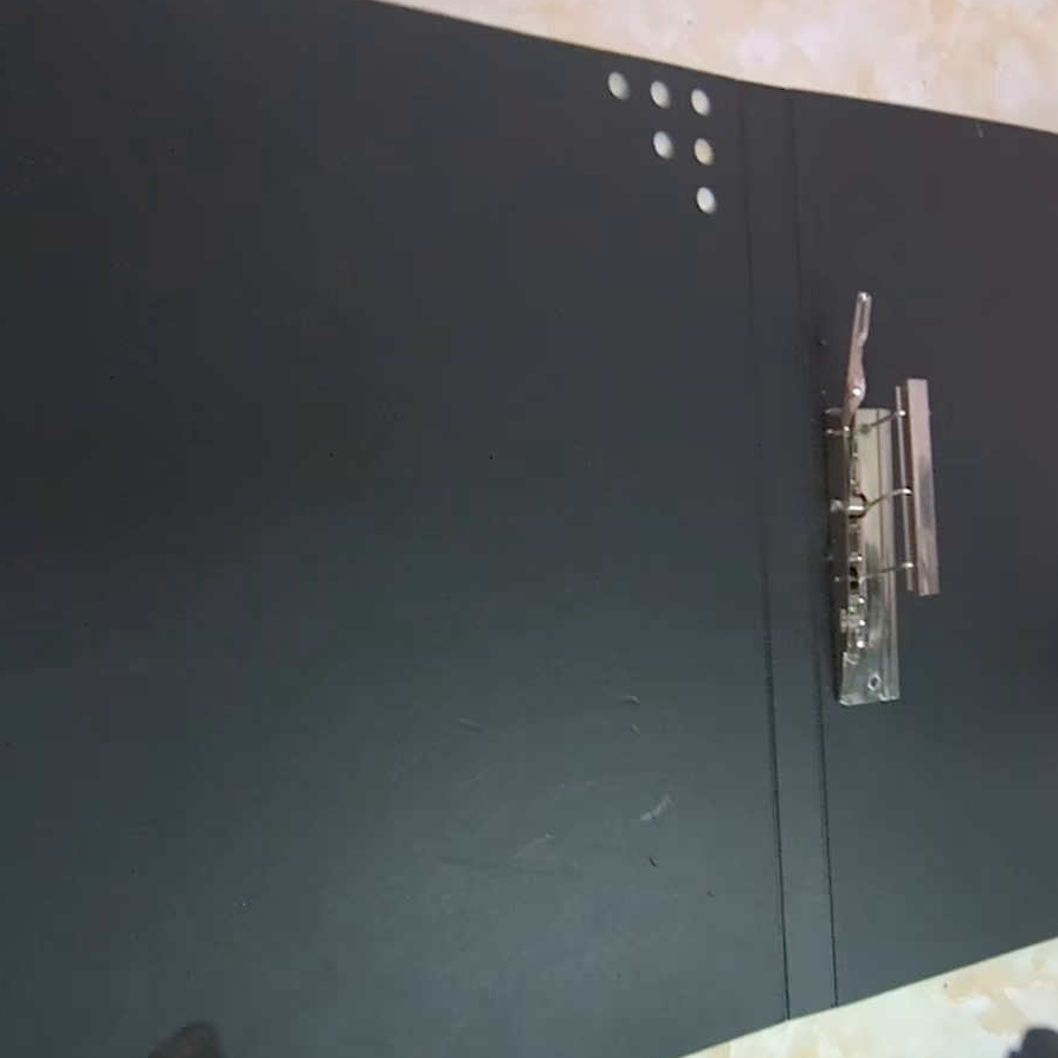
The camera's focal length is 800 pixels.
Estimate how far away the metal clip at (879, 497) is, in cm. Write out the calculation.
Real span ≈ 3.4 cm
Edge pixels: (829, 500), (932, 495)
Span in the image = √((932 - 829)² + (500 - 495)²) = 103 px
Depth = focal length × real span / span in the image = 800 × 3.4 / 103 = 26.4 cm
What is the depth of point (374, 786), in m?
0.232
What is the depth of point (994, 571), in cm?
31.5
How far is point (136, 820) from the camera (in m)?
0.210
